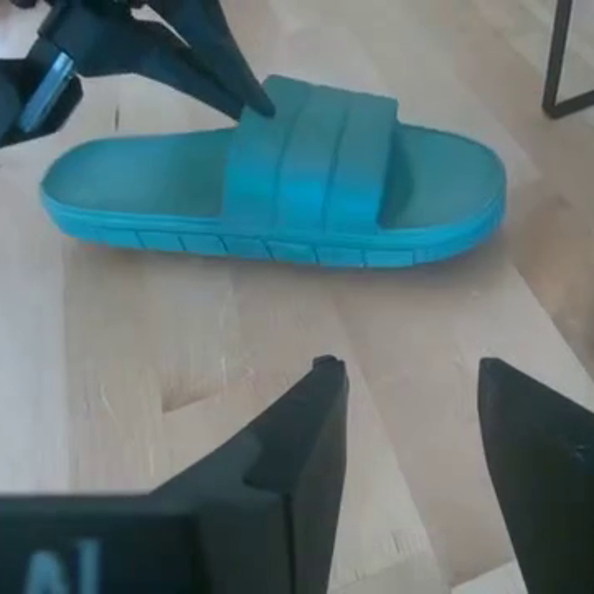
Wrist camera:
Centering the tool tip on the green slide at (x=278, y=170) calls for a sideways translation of 2in to the left.
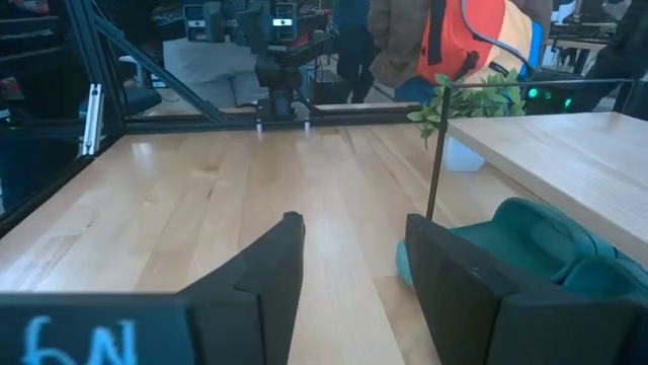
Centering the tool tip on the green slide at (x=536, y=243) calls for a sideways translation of 8in to the right.
